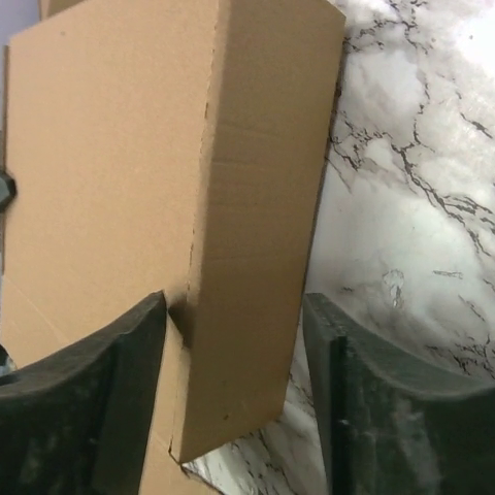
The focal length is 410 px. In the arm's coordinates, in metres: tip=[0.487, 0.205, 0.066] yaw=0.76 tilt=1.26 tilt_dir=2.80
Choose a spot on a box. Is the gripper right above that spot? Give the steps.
Box: at (167, 123)
Going straight down, the gripper lands at: (235, 299)
Offset right in the image: about -0.009 m
Offset up in the image: about 0.066 m
Image right, in the arm's axes = (cos(yaw), sin(yaw)) = (cos(0.76), sin(0.76)) = (0.725, 0.689)
Image up, in the arm's axes = (-sin(yaw), cos(yaw)) = (-0.689, 0.725)
Move = offset right * image right + offset up * image up = -0.009 * (0.725, 0.689) + 0.066 * (-0.689, 0.725) = (-0.052, 0.042) m
Target = tip + move = (0.487, 0.205) + (-0.052, 0.042) = (0.435, 0.247) m
Distance to move = sqrt((-0.052)^2 + 0.042^2) = 0.067 m
Lined up (within 0.02 m)? 0.067 >= 0.02, so no
